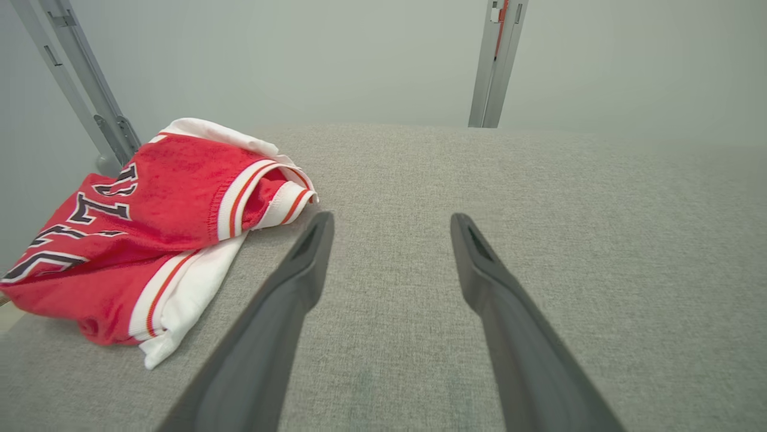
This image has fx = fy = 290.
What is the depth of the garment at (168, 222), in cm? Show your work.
True size ≈ 15.2 cm
Opposite edges: (76, 321), (241, 145)
Size in pixels = √((241 - 76)² + (321 - 145)²) = 241 px
Distance = focal length · true size / size in pixels = 290 · 15.2 / 241 = 18.3 cm
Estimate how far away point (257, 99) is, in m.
0.746
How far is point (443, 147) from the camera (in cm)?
35.0
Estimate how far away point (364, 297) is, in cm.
19.1
